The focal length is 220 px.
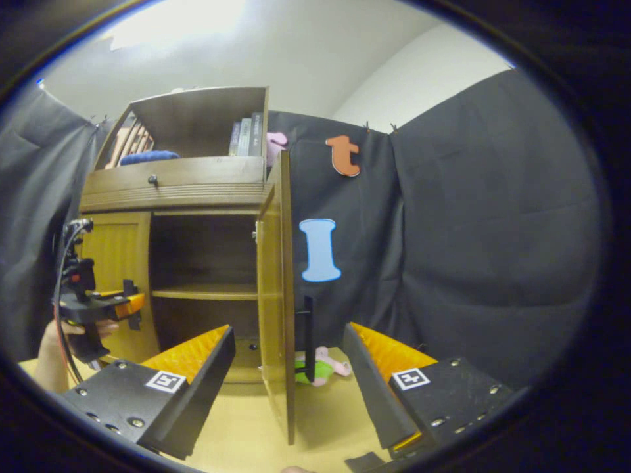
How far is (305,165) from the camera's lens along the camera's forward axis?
1039 mm

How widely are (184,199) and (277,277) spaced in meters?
0.37

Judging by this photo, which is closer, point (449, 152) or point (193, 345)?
point (193, 345)

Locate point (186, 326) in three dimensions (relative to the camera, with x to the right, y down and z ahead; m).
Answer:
(-0.541, 0.445, 0.706)

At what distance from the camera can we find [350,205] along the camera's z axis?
1063 millimetres

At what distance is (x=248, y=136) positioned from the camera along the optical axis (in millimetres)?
647

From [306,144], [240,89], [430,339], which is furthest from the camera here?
[306,144]

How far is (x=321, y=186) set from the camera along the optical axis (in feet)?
3.42

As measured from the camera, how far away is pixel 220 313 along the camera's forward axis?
2.574 feet

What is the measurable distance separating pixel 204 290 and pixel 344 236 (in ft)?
2.27

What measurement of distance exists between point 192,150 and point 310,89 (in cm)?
211.5

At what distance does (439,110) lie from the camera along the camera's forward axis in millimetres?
898

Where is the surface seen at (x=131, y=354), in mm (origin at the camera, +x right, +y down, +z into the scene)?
(-489, 373, 319)

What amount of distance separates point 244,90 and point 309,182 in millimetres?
590

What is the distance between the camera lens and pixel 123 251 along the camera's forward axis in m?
0.37

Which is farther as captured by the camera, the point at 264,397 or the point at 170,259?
the point at 170,259

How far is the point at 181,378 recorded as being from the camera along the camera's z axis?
5.7 centimetres
